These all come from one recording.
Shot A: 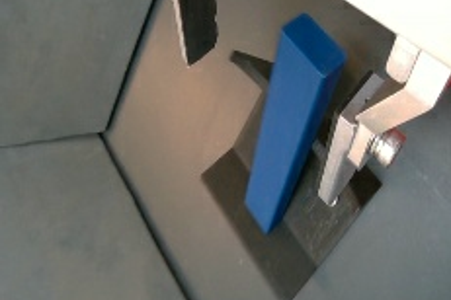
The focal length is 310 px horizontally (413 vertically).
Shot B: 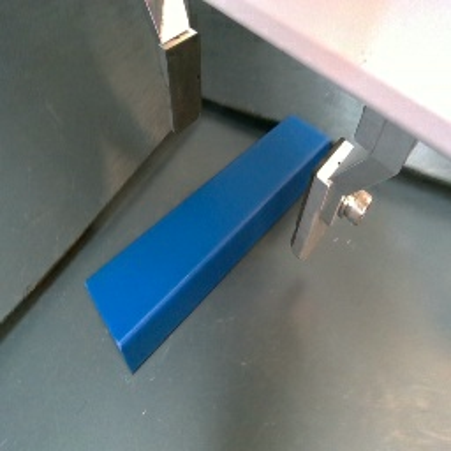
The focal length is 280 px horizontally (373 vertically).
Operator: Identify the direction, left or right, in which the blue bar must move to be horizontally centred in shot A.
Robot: Left.
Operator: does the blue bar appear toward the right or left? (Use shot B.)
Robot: Left.
